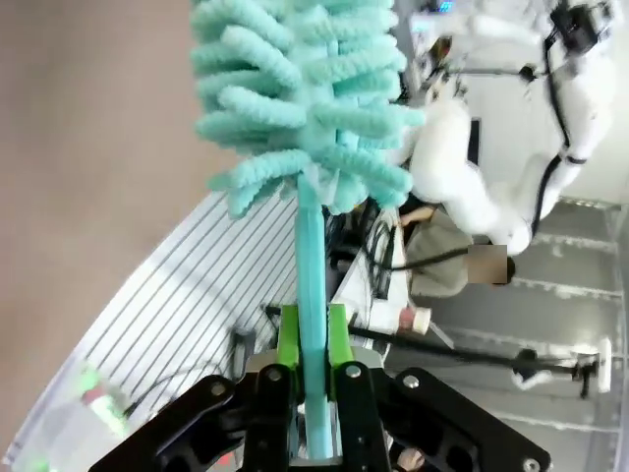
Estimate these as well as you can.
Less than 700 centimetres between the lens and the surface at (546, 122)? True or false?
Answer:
True.
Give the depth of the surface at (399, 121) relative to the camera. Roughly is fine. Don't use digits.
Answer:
Eleven centimetres.
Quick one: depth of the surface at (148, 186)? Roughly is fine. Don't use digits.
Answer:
Thirty-eight centimetres.
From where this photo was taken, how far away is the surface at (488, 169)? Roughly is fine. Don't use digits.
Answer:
Three hundred forty-eight centimetres.
